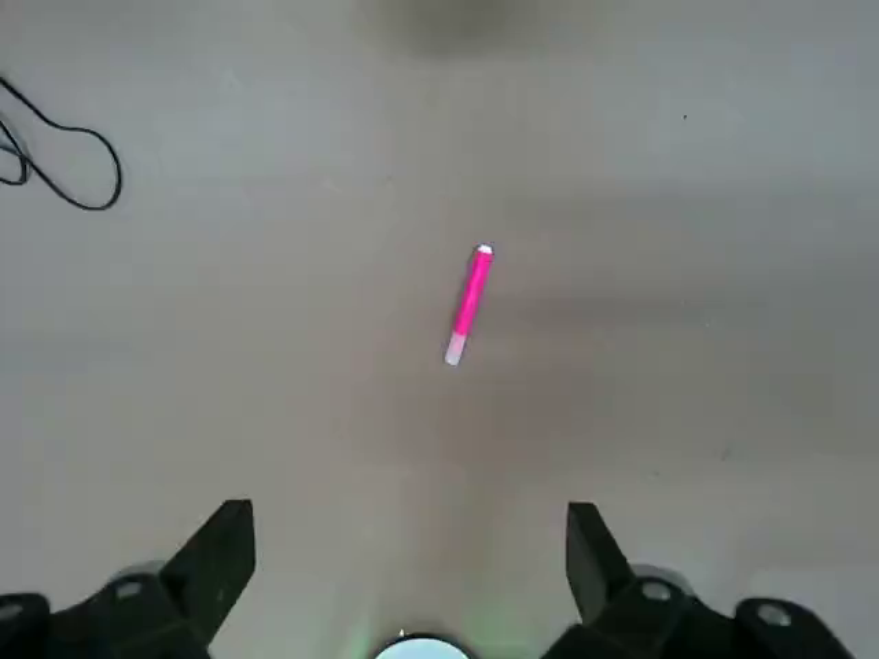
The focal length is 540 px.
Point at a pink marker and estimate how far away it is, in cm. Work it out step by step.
Pixel: (470, 302)
Edge pixels: (452, 365), (485, 245)
Apparent span = √((485 - 452)² + (365 - 245)²) = 124 px
Actual span ≈ 13.5 cm
Depth = focal length · actual span / apparent span = 540 · 13.5 / 124 = 58.8 cm
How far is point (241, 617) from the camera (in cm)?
68.4
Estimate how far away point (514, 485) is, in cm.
64.4
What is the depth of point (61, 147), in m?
0.51
